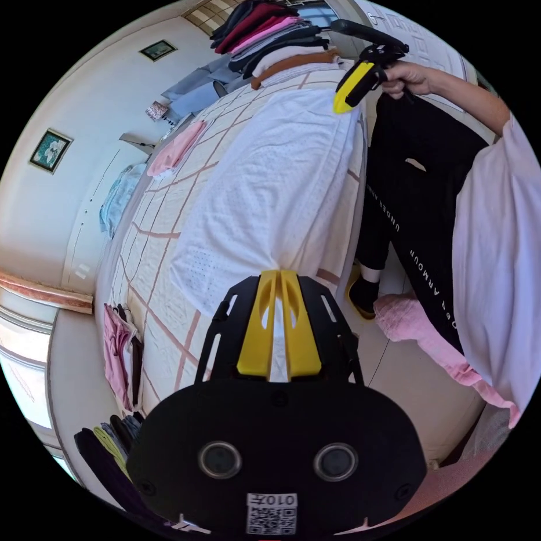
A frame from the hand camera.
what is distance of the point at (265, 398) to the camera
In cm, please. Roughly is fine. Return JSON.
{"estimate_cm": 5}

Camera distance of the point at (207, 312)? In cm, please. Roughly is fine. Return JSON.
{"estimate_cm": 25}

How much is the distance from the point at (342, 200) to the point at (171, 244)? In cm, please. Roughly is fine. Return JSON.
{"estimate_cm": 41}

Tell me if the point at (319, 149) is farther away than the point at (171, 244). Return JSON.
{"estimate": false}

